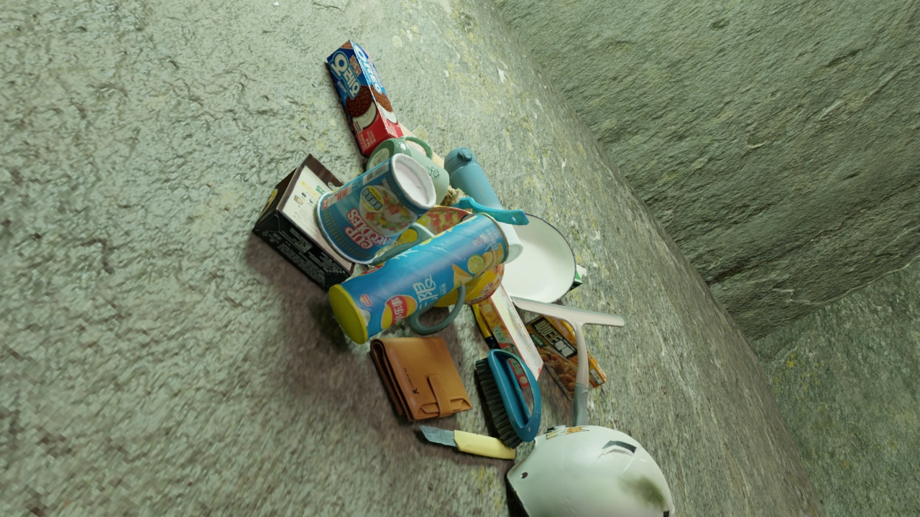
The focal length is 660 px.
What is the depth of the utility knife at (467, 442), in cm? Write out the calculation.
Edge pixels: (422, 433), (516, 452)
True size across the line of sight ≈ 11.8 cm
Size in pixels = √((516 − 422)² + (452 − 433)²) = 96 px
Depth = focal length × true size ÷ size in pixels = 660 × 11.8 ÷ 96 = 81.1 cm
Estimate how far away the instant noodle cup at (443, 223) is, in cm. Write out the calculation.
Edge pixels: (426, 214), (480, 302)
True size across the line of sight ≈ 14.6 cm
Size in pixels = √((480 − 426)² + (302 − 214)²) = 103 px
Depth = focal length × true size ÷ size in pixels = 660 × 14.6 ÷ 103 = 93.6 cm
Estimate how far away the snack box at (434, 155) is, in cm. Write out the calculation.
Edge pixels: (399, 125), (447, 173)
True size across the line of sight ≈ 11.8 cm
Size in pixels = √((447 − 399)² + (173 − 125)²) = 68 px
Depth = focal length × true size ÷ size in pixels = 660 × 11.8 ÷ 68 = 114.5 cm
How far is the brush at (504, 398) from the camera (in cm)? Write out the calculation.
Edge pixels: (493, 348), (529, 442)
True size across the line of sight ≈ 13.7 cm
Size in pixels = √((529 − 493)² + (442 − 348)²) = 101 px
Depth = focal length × true size ÷ size in pixels = 660 × 13.7 ÷ 101 = 89.5 cm
